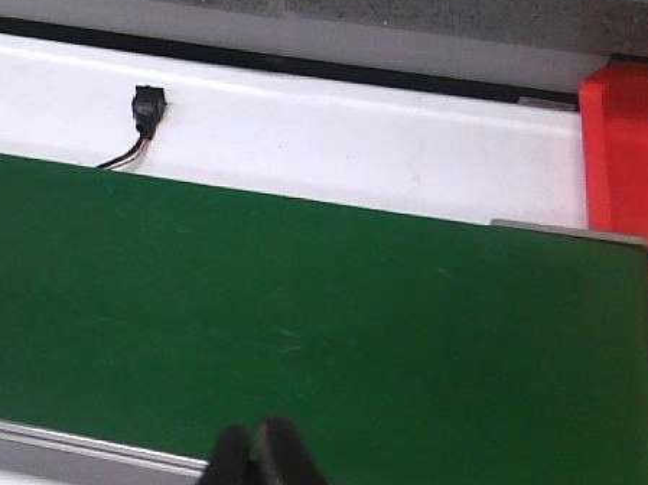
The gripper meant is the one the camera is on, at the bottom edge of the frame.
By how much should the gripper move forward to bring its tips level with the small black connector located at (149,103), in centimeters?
40.9 cm.
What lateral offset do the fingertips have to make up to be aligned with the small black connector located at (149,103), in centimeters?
Left: 7.6 cm.
